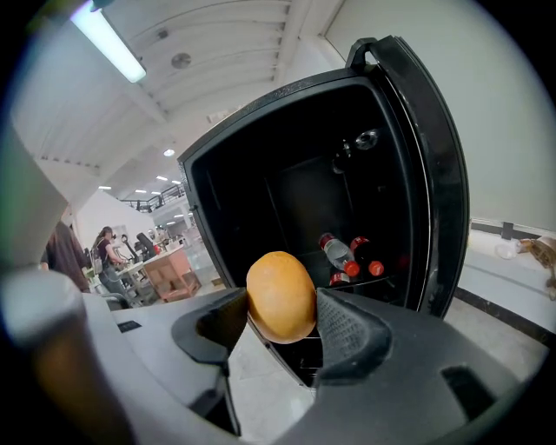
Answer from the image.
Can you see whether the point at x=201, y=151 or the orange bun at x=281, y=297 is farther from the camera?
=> the point at x=201, y=151
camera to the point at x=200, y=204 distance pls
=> roughly 234 millimeters
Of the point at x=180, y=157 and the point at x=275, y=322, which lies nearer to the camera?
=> the point at x=275, y=322
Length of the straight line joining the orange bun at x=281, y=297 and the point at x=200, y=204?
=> roughly 233 millimeters
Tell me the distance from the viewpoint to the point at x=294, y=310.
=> roughly 88 millimeters
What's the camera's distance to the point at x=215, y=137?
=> roughly 194 millimeters
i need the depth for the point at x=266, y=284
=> roughly 95 millimeters
